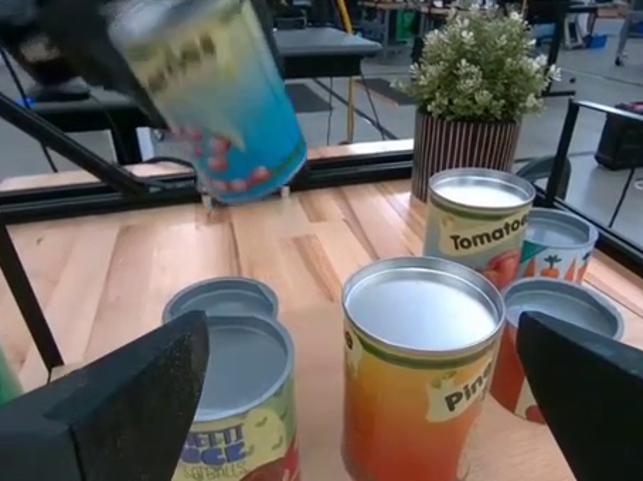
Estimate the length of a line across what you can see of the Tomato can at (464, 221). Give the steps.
Actual span ~ 6.2 cm
Endpoints: (426, 213), (524, 234)
Apparent span = sqrt((524 - 426)**2 + (234 - 213)**2) = 100 px
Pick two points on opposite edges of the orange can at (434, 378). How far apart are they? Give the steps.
Actual span ~ 6.1 cm
Endpoints: (344, 378), (492, 378)
Apparent span = 492 - 344 = 148 px
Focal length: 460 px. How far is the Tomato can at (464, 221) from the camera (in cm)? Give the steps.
Depth = focal length * actual span / apparent span = 460 * 6.2 / 100 = 28.5 cm
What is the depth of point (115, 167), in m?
0.585
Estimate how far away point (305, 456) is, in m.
0.241
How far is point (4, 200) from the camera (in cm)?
60.1
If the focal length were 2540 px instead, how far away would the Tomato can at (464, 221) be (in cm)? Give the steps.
Depth = focal length * actual span / apparent span = 2540 * 6.2 / 100 = 157.5 cm
